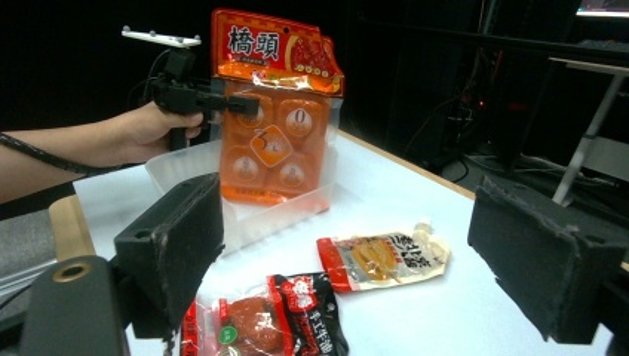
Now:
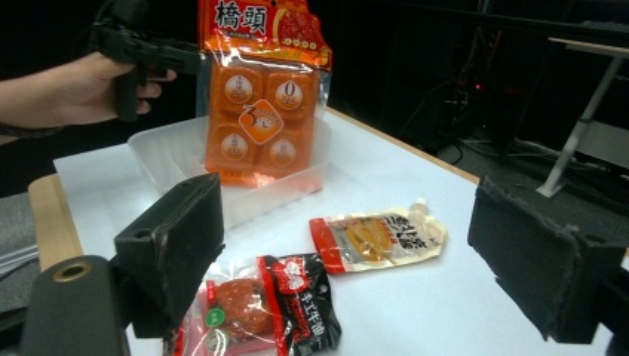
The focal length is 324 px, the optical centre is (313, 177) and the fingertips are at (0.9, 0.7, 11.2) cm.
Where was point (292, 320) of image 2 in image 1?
[301, 338]
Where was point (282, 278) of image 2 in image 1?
[291, 296]
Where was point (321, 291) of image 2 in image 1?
[328, 309]
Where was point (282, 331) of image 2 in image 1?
[292, 349]
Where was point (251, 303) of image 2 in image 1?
[262, 321]
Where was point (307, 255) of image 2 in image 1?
[315, 275]
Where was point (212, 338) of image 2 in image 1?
[225, 355]
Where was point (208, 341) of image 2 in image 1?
out of view
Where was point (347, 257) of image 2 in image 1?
[354, 276]
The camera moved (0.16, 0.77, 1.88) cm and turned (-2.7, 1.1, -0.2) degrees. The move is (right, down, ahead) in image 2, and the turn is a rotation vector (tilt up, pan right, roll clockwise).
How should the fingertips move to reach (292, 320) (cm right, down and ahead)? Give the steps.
Match in image 1: (301, 338)
Lens distortion: small
Without the rotation = (301, 338) rotated by (2.7, -1.1, 0.2) degrees = (295, 319)
Shift in x = 295 − 292 = 3 px, too small to triangulate
Depth ≈ 28.5 cm
Right of the camera = (x − centre x) × depth ÷ focal length = (292 − 313) × 28.5 ÷ 324 = -1.8 cm
Down from the camera = (y − centre y) × depth ÷ focal length = (320 − 177) × 28.5 ÷ 324 = 12.6 cm
Offset = (right, down, depth) − fingertips = (-1.8, 12.6, 28.5) − (0.9, 0.7, 11.2) = (-2.7, 11.9, 17.3) cm
Between the fingers? no
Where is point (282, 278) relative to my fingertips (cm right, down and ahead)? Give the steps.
Match in image 1: (291, 296)
Lens distortion: small
Without the rotation = (291, 296) rotated by (2.7, -1.1, 0.2) degrees = (285, 279)
Shift in x = 285 − 282 = 3 px, too small to triangulate
Depth ≈ 32.3 cm
Right of the camera = (x − centre x) × depth ÷ focal length = (282 − 313) × 32.3 ÷ 324 = -3.1 cm
Down from the camera = (y − centre y) × depth ÷ focal length = (278 − 177) × 32.3 ÷ 324 = 10.1 cm
Offset = (right, down, depth) − fingertips = (-3.1, 10.1, 32.3) − (0.9, 0.7, 11.2) = (-4.0, 9.4, 21.1) cm
Between the fingers? no
